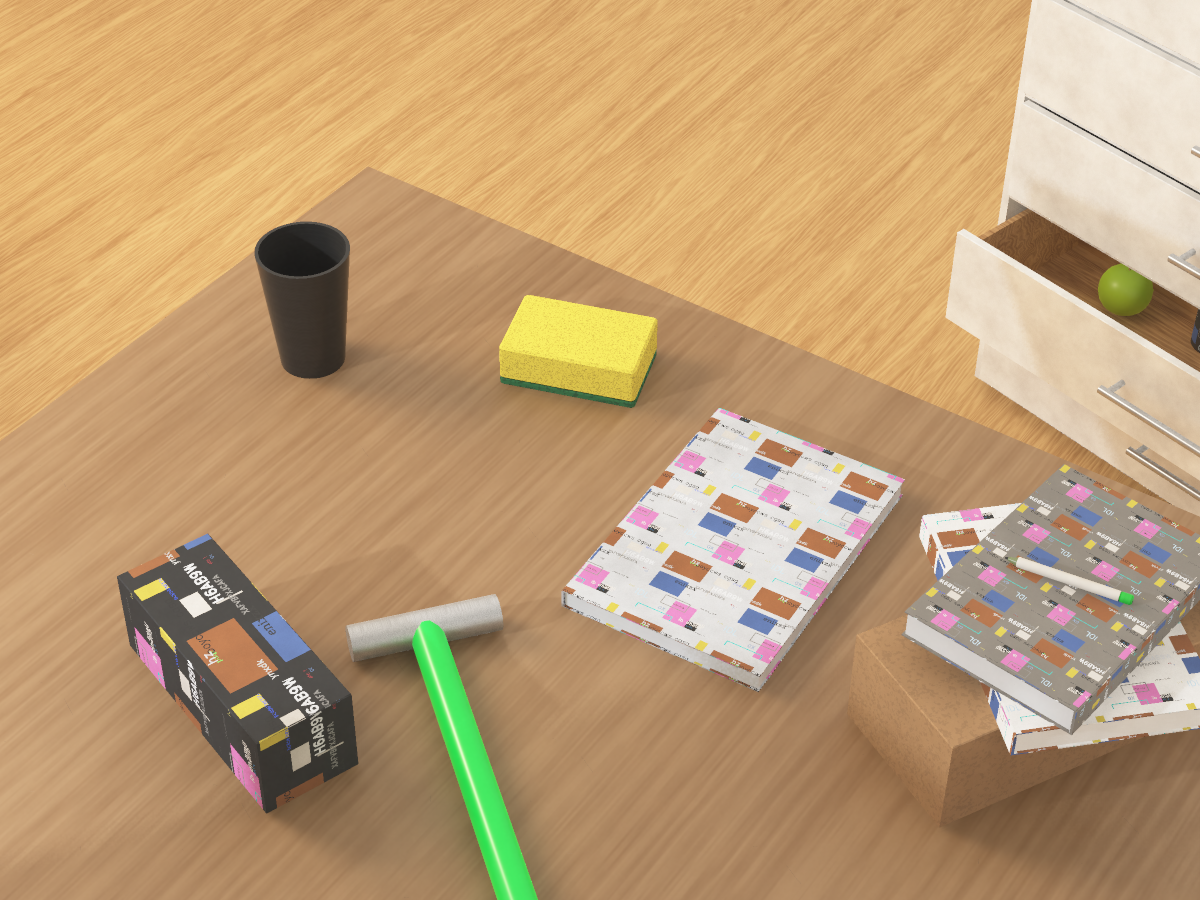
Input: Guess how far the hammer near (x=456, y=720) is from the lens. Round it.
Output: 1.5 m
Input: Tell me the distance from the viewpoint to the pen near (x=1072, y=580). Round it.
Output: 1.5 m
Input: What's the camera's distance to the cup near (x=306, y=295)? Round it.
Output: 1.8 m
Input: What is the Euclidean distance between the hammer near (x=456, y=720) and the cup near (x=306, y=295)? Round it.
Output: 0.4 m
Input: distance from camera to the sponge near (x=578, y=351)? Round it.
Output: 1.8 m
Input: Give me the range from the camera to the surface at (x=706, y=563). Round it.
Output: 1.7 m
